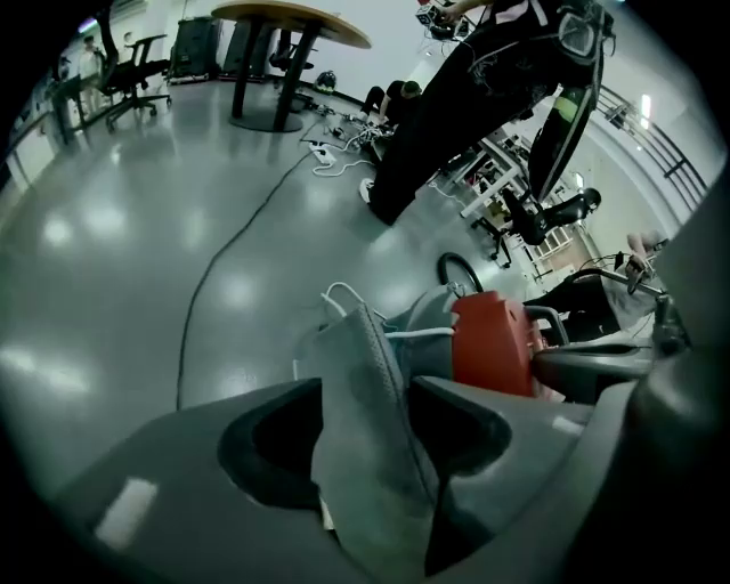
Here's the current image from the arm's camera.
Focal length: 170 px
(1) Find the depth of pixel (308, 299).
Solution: 48.5 centimeters
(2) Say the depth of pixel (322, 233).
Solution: 60.3 centimeters
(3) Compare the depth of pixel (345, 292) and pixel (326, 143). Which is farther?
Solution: pixel (326, 143)
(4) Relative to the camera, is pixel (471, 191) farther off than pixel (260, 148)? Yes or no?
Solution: yes
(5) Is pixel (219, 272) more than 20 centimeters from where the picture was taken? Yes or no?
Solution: yes
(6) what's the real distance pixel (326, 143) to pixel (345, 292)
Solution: 106.2 centimeters
